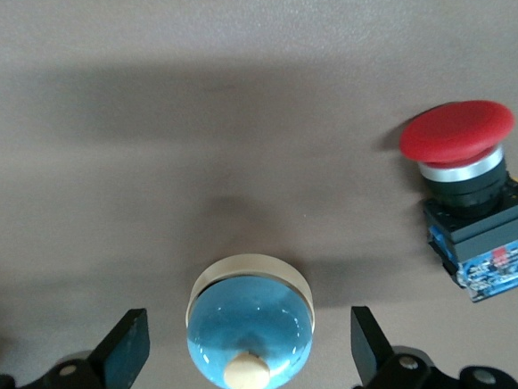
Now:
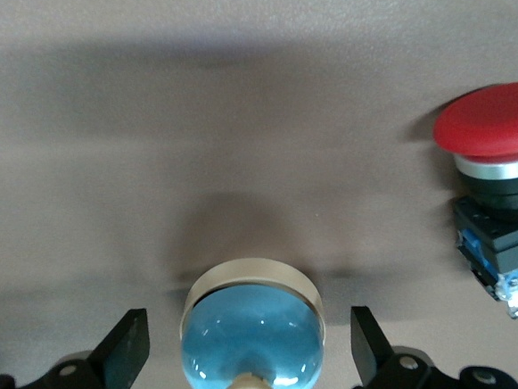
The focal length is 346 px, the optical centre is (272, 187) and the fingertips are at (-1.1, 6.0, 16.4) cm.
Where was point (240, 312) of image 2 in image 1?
[239, 300]
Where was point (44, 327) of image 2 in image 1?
[65, 318]
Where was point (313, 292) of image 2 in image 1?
[303, 282]
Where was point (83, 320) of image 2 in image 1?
[100, 312]
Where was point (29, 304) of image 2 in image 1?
[52, 297]
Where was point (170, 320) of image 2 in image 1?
[177, 310]
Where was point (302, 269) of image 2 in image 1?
[293, 263]
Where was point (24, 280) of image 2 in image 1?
[48, 275]
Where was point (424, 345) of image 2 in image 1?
[405, 332]
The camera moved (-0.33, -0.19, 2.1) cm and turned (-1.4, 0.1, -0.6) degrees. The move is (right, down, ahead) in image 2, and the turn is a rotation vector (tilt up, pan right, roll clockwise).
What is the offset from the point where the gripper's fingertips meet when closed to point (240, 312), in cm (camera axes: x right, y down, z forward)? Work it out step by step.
In image 1: (239, 300)
Lens distortion: small
Without the rotation = (239, 300) rotated by (1.4, -0.1, 0.6) degrees = (238, 290)
Shift in y = 290 - 312 = -22 px
Pixels from centre = 290 - 187 = 103 px
Depth = (focal length × move down - pixels from centre × move ahead) / shift = (346 × (-0.19) - 103 × 2.1) / (-22) = (-65.74 - 216.3) / (-22) = -282.04 / (-22) = 12.8 cm
Right of the camera = (x - centre x) × depth / focal length = (240 - 272) × 12.8 / 346 = -1.2 cm
Down from the camera = (y - centre y) × depth / focal length = (312 - 187) × 12.8 / 346 = 4.6 cm
Offset = (right, down, depth) - fingertips = (-1.2, 4.6, 12.8) - (-1.1, 6.0, 16.4) = (-0.1, -1.4, -3.6) cm
Would closing now pinch that exact spot? maybe
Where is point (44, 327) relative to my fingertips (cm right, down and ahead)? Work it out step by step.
In image 1: (65, 318)
Lens distortion: small
Without the rotation = (65, 318) rotated by (1.4, -0.1, 0.6) degrees = (65, 306)
Shift in x = 65 - 44 = 21 px
Pixels from centre = 65 - 272 = -207 px
Depth = (focal length × move right - pixels from centre × move ahead) / shift = (346 × (-0.33) - (-207) × 2.1) / 21 = (-114.18 - (-434.7)) / 21 = 320.52 / 21 = 15.3 cm
Right of the camera ≈ -10.2 cm
Down from the camera ≈ 6.3 cm
Offset = (right, down, depth) - fingertips = (-10.2, 6.3, 15.3) - (-1.1, 6.0, 16.4) = (-9.1, 0.3, -1.1) cm
Would closing now pinch that exact spot? no
